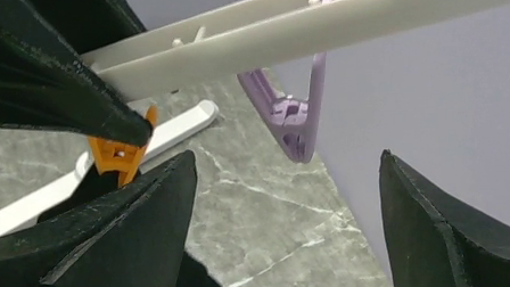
Would the tool's pointing direction hit within 5.1 centimeters of the orange clip seen at (114, 156)?
1. No
2. Yes
1

If we only count the gripper's forward direction, how far is the orange clip seen at (114, 156) from the fingertips?
4 centimeters.

how far r the fingers from the purple clip seen at (290, 119)
1. 25 centimeters
2. 3 centimeters
3. 13 centimeters
4. 6 centimeters
2

